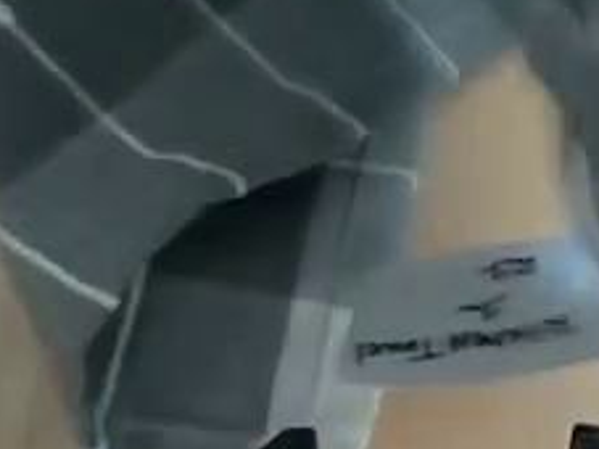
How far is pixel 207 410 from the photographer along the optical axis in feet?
0.529

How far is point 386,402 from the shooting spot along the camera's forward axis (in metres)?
0.165

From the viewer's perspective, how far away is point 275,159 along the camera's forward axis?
0.182 metres

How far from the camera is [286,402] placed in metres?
0.163

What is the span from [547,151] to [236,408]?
9.2cm

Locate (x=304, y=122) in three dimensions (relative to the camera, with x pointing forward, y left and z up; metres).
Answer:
(0.187, -0.001, 0.021)

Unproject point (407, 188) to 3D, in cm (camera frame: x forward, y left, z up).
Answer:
(18.7, -2.4, 0.7)

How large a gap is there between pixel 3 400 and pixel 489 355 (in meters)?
0.095

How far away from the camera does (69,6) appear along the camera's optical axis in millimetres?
191

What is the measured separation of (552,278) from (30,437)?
110mm

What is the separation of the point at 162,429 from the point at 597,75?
0.425 feet

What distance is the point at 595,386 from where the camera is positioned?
6.69 inches

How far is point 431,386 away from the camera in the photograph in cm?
16.7

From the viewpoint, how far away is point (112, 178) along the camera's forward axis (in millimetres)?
177

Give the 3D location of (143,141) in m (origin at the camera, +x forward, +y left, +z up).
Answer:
(0.180, 0.032, 0.017)

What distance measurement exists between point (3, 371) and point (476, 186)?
0.345ft

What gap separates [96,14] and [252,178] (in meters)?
0.050

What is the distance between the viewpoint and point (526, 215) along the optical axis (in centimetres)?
18.7
